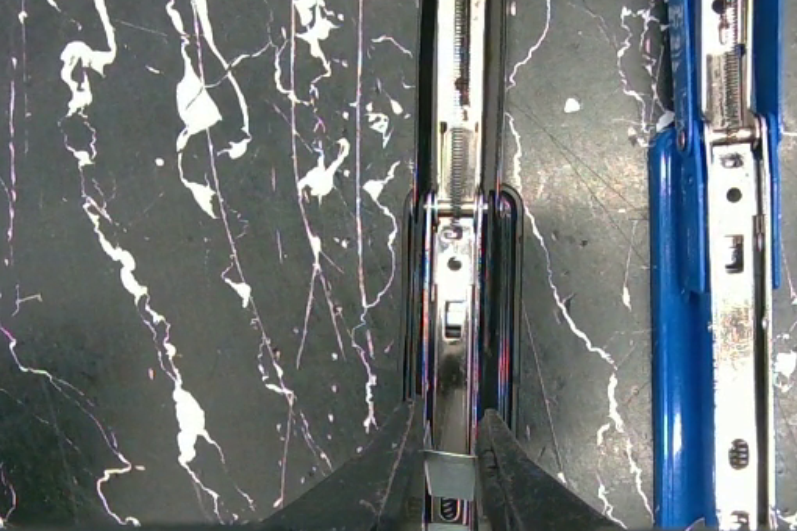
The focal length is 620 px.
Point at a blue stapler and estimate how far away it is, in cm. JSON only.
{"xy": [713, 163], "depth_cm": 15.9}
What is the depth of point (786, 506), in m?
0.197
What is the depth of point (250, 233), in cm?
20.5
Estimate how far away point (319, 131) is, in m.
0.197
